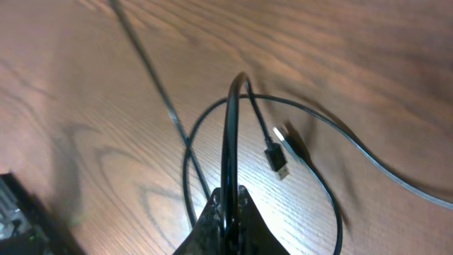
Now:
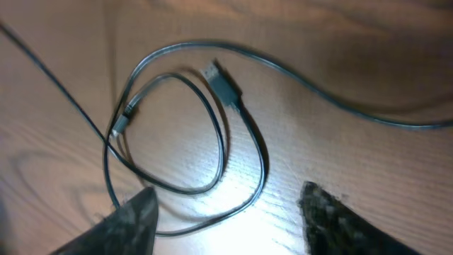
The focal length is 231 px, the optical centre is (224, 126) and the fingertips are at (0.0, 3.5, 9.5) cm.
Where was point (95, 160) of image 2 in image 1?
[169, 169]
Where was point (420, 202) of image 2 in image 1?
out of view
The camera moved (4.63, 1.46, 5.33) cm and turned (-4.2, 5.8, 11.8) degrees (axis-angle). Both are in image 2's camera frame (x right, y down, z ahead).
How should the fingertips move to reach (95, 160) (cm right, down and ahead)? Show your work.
Match in image 1: (169, 169)
Lens distortion: small
Corrected for the turn = (169, 169) rotated by (4.2, -5.8, -11.8) degrees = (153, 166)
Disparity in x = 153 − 95 = 58 px
Pixels from centre = 153 − 224 = -71 px
Depth = (focal length × move right − pixels from centre × move ahead) / disparity = (231 × 4.63 − (-71) × 5.33) / 58 = (1069.53 − (-378.43)) / 58 = 1447.96 / 58 = 25.0 cm
Right of the camera = (x − centre x) × depth / focal length = (95 − 224) × 25.0 / 231 = -14.0 cm
Down from the camera = (y − centre y) × depth / focal length = (160 − 126) × 25.0 / 231 = 3.7 cm
From the fingertips = (right, down, depth) − fingertips = (-14.0, 3.7, 25.0) − (0.0, 3.5, 9.5) = (-14.0, 0.2, 15.5) cm
Between the fingers? no
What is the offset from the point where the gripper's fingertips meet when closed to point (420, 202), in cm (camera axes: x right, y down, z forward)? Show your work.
Match in image 1: out of view, so can't triangulate
Depth by eye ≈ 15.3 cm
Right of the camera ≈ 13.2 cm
Down from the camera ≈ 5.1 cm
From the fingertips = (right, down, depth) − fingertips = (13.2, 5.1, 15.3) − (0.0, 3.5, 9.5) = (13.2, 1.6, 5.8) cm
Between the fingers? no
